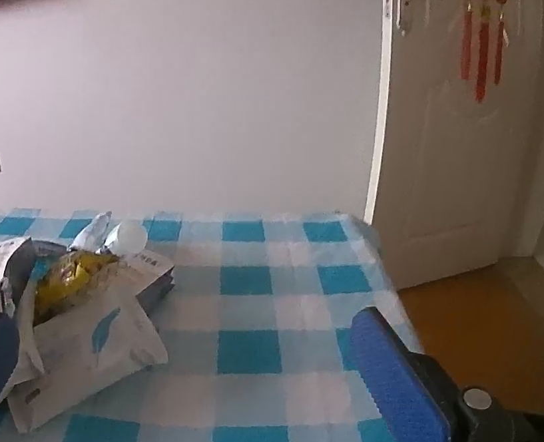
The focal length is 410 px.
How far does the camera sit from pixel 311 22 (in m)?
1.343

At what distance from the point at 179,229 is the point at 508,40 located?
128.2 centimetres

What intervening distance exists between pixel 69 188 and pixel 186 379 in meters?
1.488

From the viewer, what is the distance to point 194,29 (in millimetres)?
1327

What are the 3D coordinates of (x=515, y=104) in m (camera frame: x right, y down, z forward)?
(0.915, -0.396, 1.269)

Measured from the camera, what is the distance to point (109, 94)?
1.406 meters

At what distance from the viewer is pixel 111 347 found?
287 millimetres

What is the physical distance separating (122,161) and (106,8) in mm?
606

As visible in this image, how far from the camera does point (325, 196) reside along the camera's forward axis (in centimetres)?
165.9

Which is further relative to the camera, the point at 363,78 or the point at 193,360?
the point at 363,78

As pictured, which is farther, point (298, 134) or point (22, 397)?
point (298, 134)

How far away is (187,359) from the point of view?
344 millimetres

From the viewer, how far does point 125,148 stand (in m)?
1.508

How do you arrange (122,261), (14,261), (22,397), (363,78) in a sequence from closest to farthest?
1. (22,397)
2. (14,261)
3. (122,261)
4. (363,78)

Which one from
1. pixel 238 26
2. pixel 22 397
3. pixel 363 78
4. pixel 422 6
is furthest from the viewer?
pixel 363 78

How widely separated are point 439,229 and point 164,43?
117.5 cm

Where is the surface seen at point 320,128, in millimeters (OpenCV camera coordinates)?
(191, -347, 1527)

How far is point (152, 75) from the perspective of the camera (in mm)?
1390

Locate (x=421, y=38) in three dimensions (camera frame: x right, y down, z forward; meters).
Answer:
(0.444, -0.497, 1.029)

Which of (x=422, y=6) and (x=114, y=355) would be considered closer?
(x=114, y=355)

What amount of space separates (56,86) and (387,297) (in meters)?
1.459

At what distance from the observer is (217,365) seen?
0.341 m

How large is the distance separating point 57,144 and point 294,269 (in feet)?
4.525
